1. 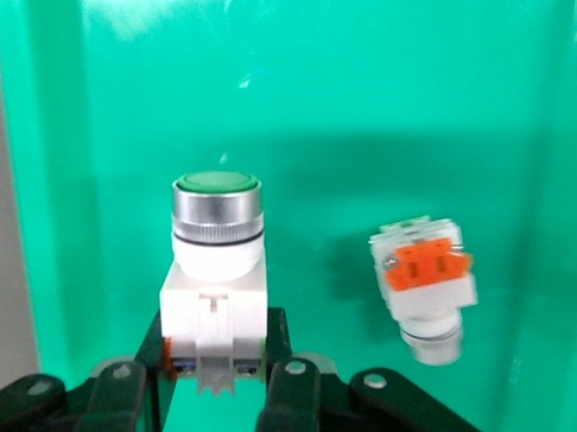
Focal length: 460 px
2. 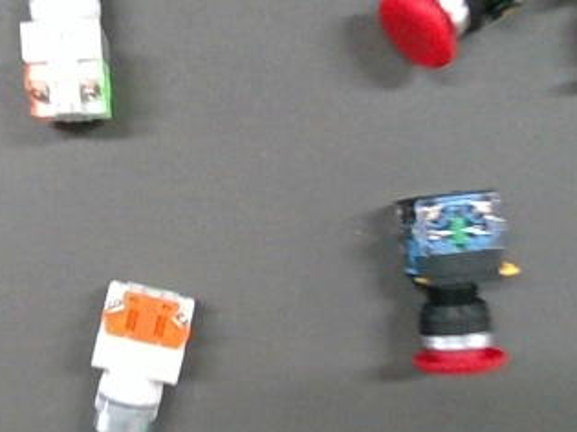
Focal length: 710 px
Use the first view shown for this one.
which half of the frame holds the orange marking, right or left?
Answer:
Right
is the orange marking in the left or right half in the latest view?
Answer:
Left
